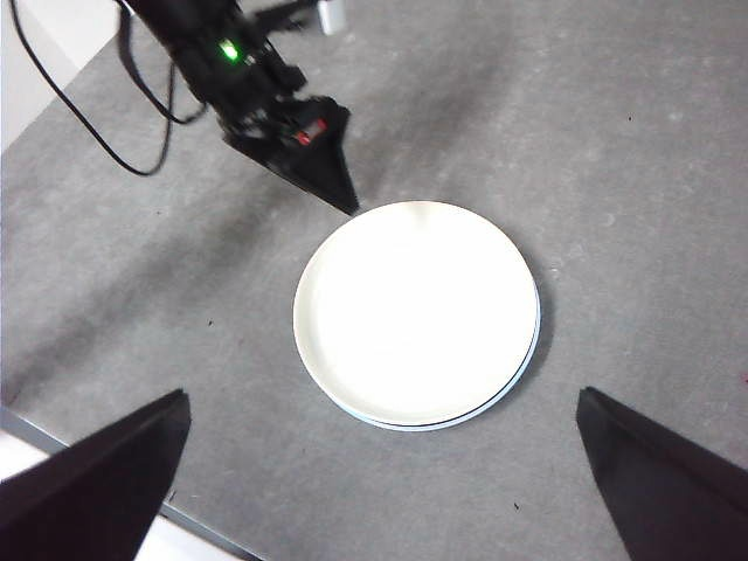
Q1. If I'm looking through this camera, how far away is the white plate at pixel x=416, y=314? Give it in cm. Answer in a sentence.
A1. The camera is 46.4 cm from the white plate at pixel x=416, y=314.

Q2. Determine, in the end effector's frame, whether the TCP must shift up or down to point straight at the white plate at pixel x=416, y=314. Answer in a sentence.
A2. In the gripper's own frame, pointing straight at the white plate at pixel x=416, y=314 requires the gripper to move down.

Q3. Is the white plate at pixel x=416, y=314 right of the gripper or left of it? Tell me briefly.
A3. Going by the photo, right.

